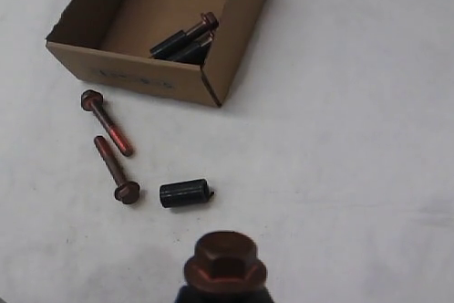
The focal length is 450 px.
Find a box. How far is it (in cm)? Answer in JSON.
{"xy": [106, 32], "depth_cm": 42.5}
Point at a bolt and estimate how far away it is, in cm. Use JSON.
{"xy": [92, 100], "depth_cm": 38.8}
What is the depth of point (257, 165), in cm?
33.6
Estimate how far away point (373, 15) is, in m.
0.356
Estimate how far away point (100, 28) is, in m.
0.418
